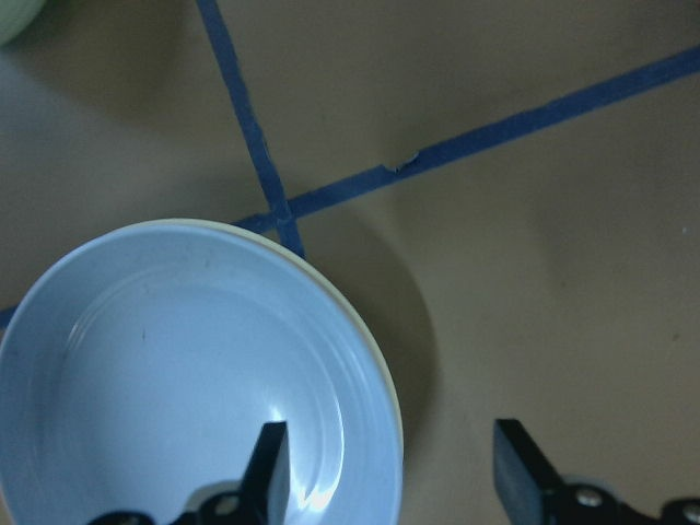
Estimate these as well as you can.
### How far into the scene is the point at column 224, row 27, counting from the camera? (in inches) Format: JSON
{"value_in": 9.4}

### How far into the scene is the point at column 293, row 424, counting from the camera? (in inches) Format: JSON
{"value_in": 9.8}

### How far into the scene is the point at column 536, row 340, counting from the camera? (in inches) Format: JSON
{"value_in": 9.1}

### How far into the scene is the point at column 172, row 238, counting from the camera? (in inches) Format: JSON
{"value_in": 8.9}

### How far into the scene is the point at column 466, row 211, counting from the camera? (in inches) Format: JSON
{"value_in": 9.0}

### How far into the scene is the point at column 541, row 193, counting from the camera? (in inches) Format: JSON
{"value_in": 8.8}

